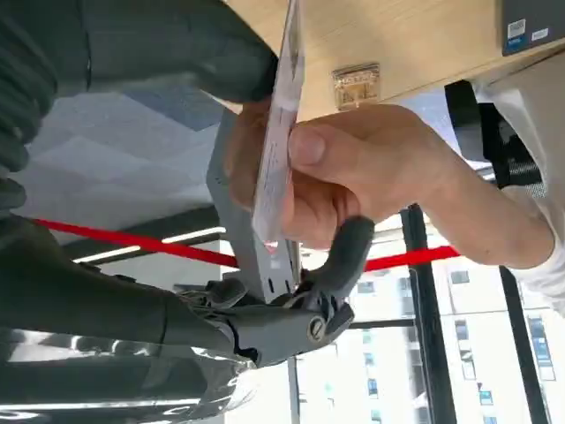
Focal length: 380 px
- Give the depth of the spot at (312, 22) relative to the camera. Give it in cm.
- About 38.7 cm.
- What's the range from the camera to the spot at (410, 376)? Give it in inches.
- 140.4 in.
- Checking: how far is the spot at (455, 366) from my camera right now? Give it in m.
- 3.325 m from the camera.
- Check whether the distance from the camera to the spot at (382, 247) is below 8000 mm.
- Yes.
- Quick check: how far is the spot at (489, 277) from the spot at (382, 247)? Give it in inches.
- Around 42.7 in.
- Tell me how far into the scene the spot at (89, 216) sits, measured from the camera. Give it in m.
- 3.599 m, roughly.
